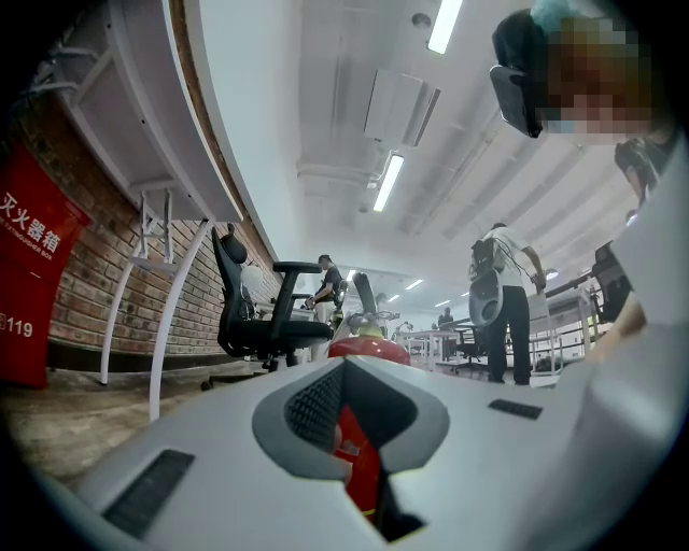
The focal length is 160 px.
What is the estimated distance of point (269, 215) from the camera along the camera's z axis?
5.358ft

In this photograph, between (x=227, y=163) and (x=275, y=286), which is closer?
(x=227, y=163)

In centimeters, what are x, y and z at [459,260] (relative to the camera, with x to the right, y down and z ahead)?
(337.7, -43.9, 415.5)

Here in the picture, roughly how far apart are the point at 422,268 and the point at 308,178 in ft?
11.077

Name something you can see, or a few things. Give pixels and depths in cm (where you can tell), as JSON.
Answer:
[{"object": "brick wall", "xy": [98, 292]}, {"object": "swivel chair", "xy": [254, 322], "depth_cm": 65.5}, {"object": "white bench", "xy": [150, 128]}]

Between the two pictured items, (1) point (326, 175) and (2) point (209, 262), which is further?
(1) point (326, 175)

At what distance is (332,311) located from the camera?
6.980 feet

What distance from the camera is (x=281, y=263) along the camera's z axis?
0.728 meters

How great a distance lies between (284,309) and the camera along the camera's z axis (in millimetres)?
677

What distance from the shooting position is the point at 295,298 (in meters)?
1.213

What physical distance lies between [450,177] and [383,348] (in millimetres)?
3466

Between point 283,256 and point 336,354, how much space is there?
229.8 centimetres

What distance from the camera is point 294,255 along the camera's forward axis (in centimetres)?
285.7

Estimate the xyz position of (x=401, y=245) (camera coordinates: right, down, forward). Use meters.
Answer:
(1.476, -0.771, 3.990)

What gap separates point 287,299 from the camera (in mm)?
693

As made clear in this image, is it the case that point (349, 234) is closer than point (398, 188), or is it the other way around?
point (398, 188)

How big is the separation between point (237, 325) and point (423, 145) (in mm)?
3157

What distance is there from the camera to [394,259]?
12.778 feet
